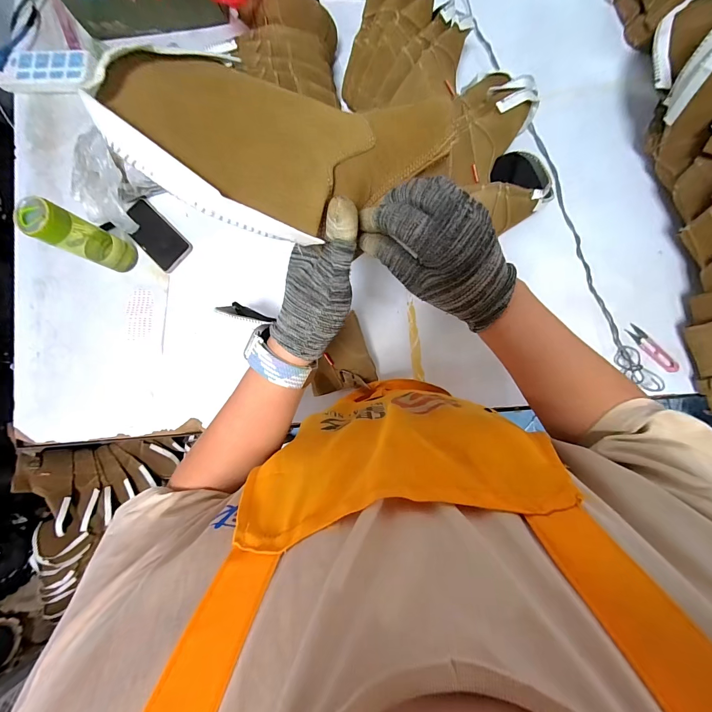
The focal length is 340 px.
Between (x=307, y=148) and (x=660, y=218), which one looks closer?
(x=307, y=148)

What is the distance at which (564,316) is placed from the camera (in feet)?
2.003

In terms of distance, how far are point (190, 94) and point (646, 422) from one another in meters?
0.411

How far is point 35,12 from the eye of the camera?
31.67 inches

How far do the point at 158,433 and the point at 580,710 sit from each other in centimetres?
73.8

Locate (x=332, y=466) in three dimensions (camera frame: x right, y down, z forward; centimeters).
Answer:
(-1.9, 8.7, 26.4)

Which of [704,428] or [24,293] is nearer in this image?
[704,428]

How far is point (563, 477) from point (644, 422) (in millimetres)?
122

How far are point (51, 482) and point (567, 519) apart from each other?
1.653 meters

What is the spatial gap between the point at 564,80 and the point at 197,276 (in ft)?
2.628

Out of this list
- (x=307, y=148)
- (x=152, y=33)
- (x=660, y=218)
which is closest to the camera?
(x=307, y=148)

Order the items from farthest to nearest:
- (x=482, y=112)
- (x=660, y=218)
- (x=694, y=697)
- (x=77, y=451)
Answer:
(x=77, y=451)
(x=660, y=218)
(x=482, y=112)
(x=694, y=697)

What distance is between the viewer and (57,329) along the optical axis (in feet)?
2.333

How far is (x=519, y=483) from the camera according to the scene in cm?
21.4

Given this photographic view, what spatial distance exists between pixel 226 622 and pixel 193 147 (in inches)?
10.49

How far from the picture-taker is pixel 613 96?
61.1 centimetres

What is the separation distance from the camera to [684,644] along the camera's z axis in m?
0.130

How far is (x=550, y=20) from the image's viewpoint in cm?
65.3

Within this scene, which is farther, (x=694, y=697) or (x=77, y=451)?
(x=77, y=451)

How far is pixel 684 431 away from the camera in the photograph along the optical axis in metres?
0.271

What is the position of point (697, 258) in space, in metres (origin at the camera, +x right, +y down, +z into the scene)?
(0.550, -0.157, 0.544)

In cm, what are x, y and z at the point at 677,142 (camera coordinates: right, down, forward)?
(49.4, -32.8, 51.8)

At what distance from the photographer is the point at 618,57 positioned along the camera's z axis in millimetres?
617
